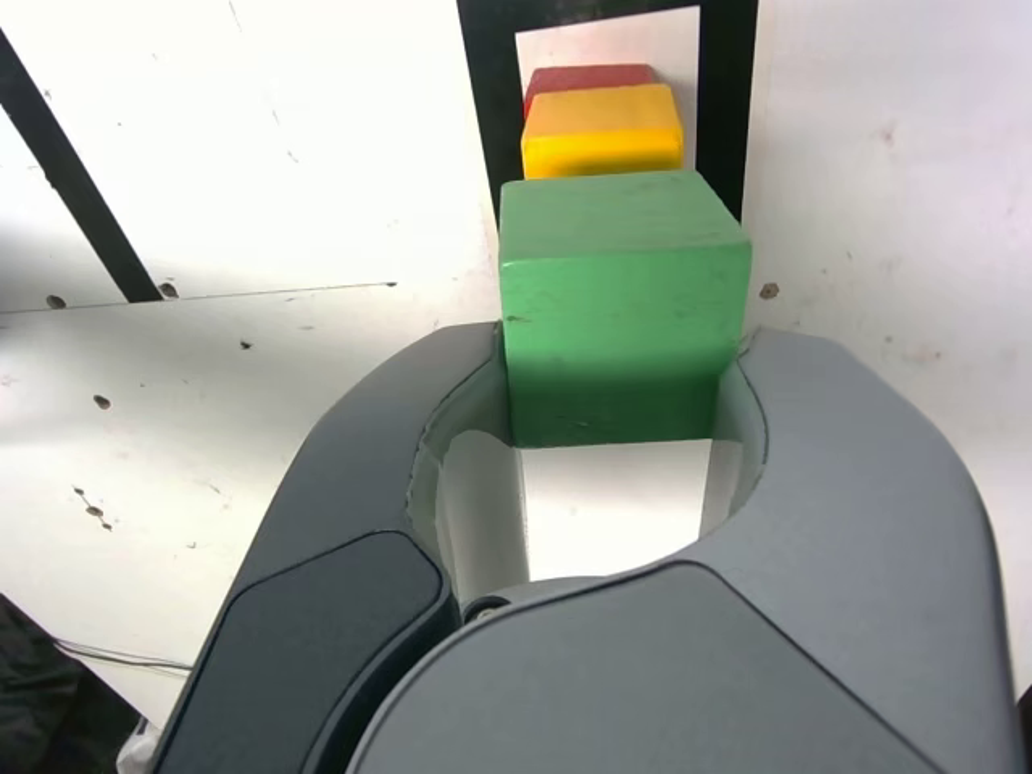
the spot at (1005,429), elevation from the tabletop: 0.0 cm
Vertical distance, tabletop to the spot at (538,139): 8.1 cm
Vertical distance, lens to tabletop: 24.1 cm
